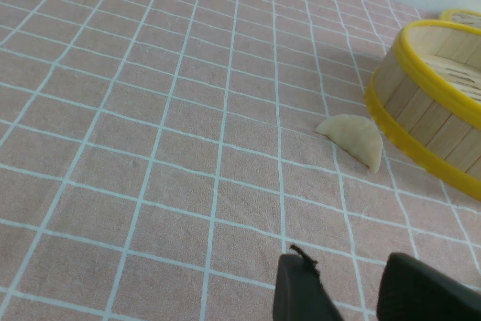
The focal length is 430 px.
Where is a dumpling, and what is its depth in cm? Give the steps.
Pixel: (353, 140)
Opposite edges: (330, 116), (381, 153)
Size in pixels = √((381 - 330)² + (153 - 116)²) = 63 px
Real size ≈ 5.5 cm
Distance = focal length × real size / size in pixels = 430 × 5.5 / 63 = 37.5 cm
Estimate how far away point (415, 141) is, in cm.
37.8
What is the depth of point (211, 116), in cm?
35.8
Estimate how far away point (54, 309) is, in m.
0.206
